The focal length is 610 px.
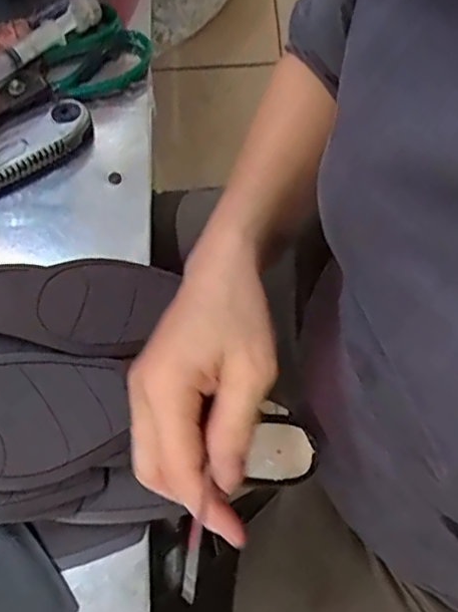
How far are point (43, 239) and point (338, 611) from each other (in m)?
0.339

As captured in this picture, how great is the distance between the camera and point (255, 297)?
1.001ft

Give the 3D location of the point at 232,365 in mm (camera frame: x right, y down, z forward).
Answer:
(1, 29, 294)

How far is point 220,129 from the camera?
1.821 metres

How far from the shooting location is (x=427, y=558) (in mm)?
398

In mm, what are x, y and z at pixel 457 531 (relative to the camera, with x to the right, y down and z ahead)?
(136, 134, 367)

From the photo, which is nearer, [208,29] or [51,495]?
[51,495]

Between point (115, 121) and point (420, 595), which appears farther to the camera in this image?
point (115, 121)

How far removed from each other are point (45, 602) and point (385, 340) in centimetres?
24.4

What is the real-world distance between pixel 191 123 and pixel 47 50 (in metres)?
1.222

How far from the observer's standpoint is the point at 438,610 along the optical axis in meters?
0.420

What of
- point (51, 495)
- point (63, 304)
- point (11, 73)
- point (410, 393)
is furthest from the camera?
point (11, 73)

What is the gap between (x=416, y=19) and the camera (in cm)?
26.5

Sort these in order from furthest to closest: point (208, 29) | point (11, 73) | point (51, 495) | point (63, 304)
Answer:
point (208, 29)
point (11, 73)
point (63, 304)
point (51, 495)

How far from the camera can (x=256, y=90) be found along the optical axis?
1931 mm

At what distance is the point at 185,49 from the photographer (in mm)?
1653

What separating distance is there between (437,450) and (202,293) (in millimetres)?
134

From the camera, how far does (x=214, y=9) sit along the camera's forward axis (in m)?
1.728

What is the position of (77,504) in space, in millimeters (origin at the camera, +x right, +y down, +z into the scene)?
(-89, 117, 357)

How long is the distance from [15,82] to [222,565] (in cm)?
45.4

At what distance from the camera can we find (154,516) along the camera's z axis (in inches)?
14.39

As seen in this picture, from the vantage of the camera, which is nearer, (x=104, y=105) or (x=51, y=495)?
(x=51, y=495)

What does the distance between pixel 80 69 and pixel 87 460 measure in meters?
0.348
